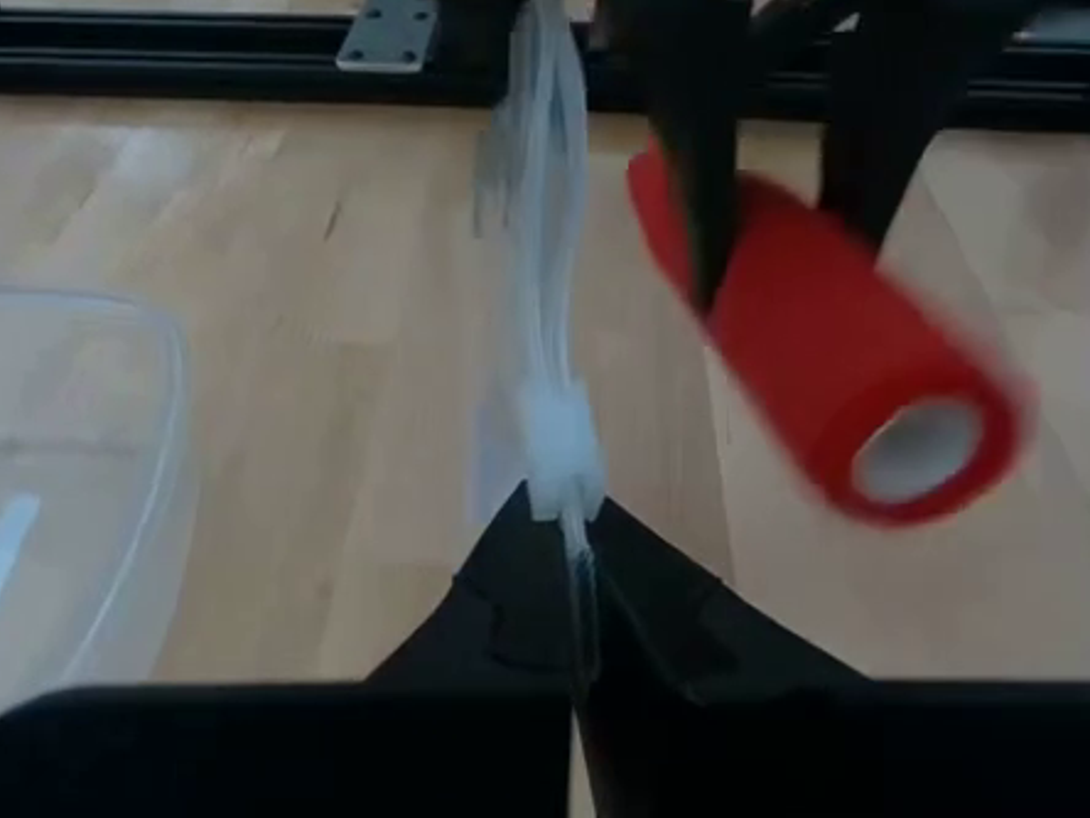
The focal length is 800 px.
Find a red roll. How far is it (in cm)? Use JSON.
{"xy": [892, 413], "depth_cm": 13.9}
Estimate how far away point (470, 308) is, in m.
0.34
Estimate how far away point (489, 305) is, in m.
0.35
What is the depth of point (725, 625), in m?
0.07
